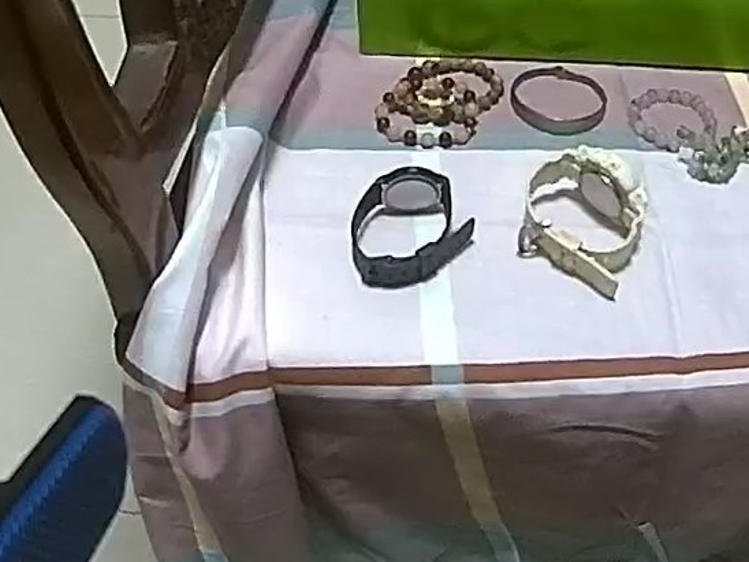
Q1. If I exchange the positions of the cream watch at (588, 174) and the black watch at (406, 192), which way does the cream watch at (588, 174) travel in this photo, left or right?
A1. Left.

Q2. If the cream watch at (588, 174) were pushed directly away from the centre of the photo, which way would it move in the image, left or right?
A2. Right.

